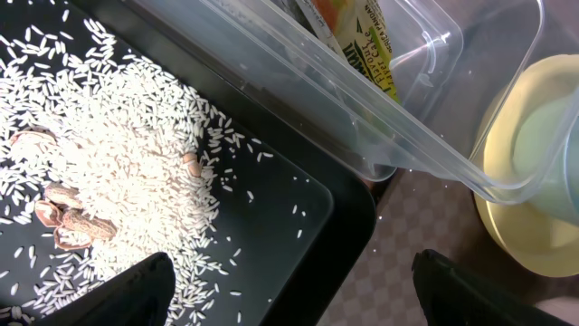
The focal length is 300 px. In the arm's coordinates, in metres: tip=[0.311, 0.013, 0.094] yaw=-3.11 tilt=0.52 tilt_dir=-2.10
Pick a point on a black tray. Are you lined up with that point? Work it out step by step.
Black tray: at (292, 270)
Spot straight below the gripper: (244, 210)
Error right in the image ≈ 0.034 m
Error up in the image ≈ -0.043 m
Image right, in the arm's axes = (cos(yaw), sin(yaw)) = (cos(-3.11), sin(-3.11)) = (-1.000, -0.032)
Image up, in the arm's axes = (-sin(yaw), cos(yaw)) = (0.032, -1.000)
Move = error right × image right + error up × image up = 0.034 × (-1.000, -0.032) + (-0.043) × (0.032, -1.000) = (-0.035, 0.042) m
New position = tip + move = (0.311, 0.013) + (-0.035, 0.042) = (0.276, 0.055) m
Distance to move = √((-0.035)² + 0.042²) = 0.055 m
Lined up (within 0.02 m)? 0.055 ≥ 0.02, so no
